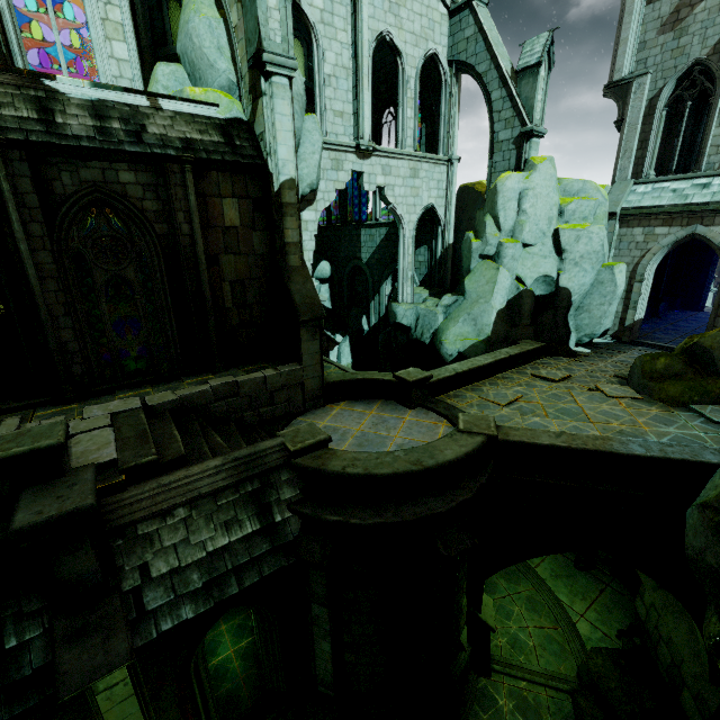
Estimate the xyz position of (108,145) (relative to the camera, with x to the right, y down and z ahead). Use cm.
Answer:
(-579, -493, 829)

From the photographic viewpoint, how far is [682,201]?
50.1ft

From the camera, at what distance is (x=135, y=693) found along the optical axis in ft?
19.9

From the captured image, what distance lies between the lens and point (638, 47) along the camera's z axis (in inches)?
634

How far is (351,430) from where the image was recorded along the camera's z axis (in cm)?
1047

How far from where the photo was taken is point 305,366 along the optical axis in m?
11.2

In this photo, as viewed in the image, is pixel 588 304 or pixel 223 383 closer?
pixel 223 383

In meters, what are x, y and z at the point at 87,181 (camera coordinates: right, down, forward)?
(-6.28, -4.11, 8.29)

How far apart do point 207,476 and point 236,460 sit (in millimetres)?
596

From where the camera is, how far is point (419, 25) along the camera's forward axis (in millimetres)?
16516

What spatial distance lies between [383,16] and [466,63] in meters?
4.45

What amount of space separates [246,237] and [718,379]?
15.1 m

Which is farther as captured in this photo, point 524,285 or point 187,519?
point 524,285

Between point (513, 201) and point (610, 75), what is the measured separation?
28.1ft

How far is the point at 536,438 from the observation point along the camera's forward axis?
8.46 m

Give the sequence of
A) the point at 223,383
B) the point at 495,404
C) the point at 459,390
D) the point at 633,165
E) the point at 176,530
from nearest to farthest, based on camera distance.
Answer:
1. the point at 176,530
2. the point at 223,383
3. the point at 495,404
4. the point at 459,390
5. the point at 633,165

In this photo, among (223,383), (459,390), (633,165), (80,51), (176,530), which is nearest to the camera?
(176,530)

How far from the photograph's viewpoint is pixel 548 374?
14000 mm

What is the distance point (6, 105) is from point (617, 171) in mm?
22487

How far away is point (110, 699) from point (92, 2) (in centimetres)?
1676

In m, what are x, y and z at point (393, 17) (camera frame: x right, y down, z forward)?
(1.45, -14.96, 15.72)

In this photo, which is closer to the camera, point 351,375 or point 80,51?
point 351,375

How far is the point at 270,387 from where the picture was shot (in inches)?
414
